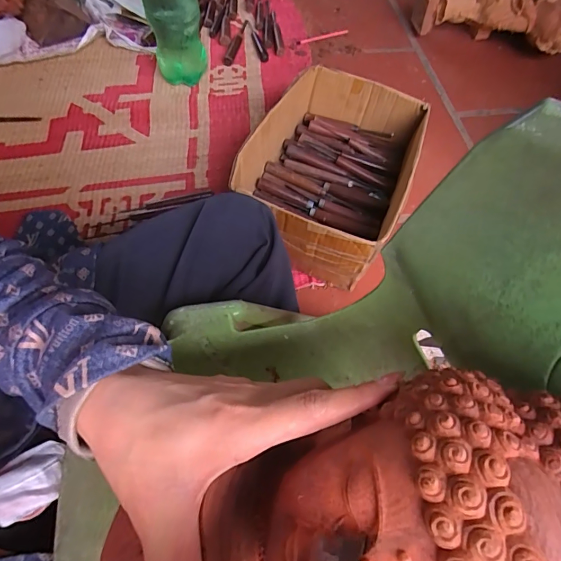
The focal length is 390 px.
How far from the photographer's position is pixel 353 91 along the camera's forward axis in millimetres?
673

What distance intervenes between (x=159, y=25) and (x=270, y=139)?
1.041 feet

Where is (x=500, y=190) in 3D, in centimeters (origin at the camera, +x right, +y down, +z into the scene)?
(11.5, -4.7, 19.8)

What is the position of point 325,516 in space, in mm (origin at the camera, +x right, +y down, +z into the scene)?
(19, 95, 167)

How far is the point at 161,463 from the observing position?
18.7cm

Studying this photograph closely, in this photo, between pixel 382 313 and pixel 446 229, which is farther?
pixel 382 313

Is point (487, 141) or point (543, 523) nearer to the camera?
point (543, 523)

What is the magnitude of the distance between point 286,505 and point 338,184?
0.582m

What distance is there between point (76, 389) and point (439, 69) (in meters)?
1.169

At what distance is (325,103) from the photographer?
0.714 metres

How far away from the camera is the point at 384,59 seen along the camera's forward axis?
928 mm

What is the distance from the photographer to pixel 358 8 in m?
1.011

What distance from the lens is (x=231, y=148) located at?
767 mm

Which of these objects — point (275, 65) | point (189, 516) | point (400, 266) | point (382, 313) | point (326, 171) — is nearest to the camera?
point (189, 516)

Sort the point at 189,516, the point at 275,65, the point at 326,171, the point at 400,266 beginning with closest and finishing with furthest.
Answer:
the point at 189,516
the point at 400,266
the point at 326,171
the point at 275,65

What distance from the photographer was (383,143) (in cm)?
72.2

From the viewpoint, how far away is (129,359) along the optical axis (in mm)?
220

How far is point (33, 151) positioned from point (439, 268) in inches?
30.91

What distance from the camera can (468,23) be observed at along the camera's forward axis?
91.9cm

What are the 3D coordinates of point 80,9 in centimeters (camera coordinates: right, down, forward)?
(-47.0, -63.9, 89.5)

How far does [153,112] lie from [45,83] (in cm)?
23.9

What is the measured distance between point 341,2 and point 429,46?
27.7 cm

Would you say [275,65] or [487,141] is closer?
[487,141]
